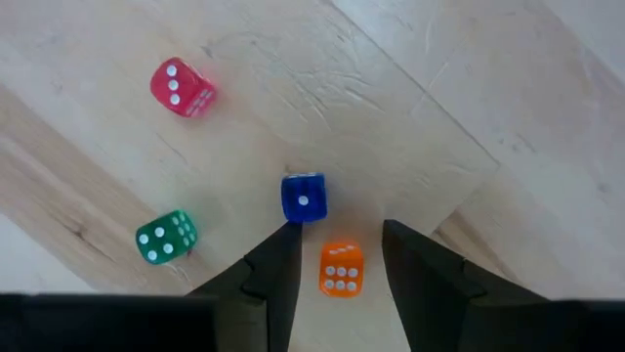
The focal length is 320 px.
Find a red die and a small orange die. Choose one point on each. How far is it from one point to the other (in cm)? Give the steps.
Red die: pixel (183, 91), depth ≈ 9.5 cm
Small orange die: pixel (342, 274), depth ≈ 10.0 cm
Gap across the image ≈ 7.4 cm
Depth gap = 10.0 - 9.5 = 0.5 cm
Distance = √(gap across the image² + depth gap²) = √(7.4² + 0.5²) = 7.4 cm
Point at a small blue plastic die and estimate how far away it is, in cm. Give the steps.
Location: (305, 201)
Opposite edges: (301, 174), (306, 221)
Apparent size = √((306 - 301)² + (221 - 174)²) = 47 px
Actual size ≈ 1.5 cm
Depth = focal length · actual size / apparent size = 320 · 1.5 / 47 = 10.2 cm
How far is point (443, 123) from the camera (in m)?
0.105
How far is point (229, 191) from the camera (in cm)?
11.1
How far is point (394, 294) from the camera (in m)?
0.094
